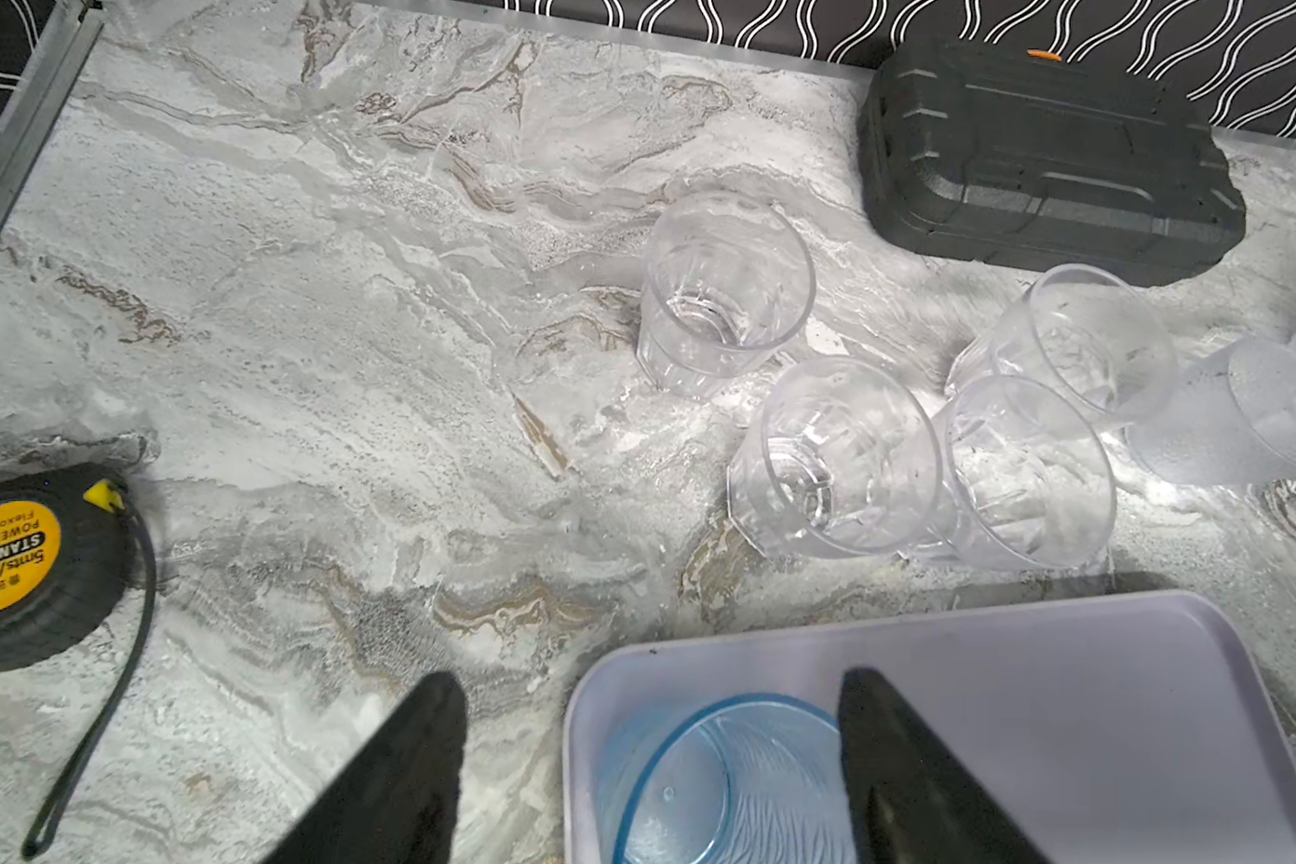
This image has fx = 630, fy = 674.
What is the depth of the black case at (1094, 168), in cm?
42.2
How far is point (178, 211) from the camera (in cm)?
35.0
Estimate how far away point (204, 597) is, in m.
0.28
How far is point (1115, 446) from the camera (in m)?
0.41
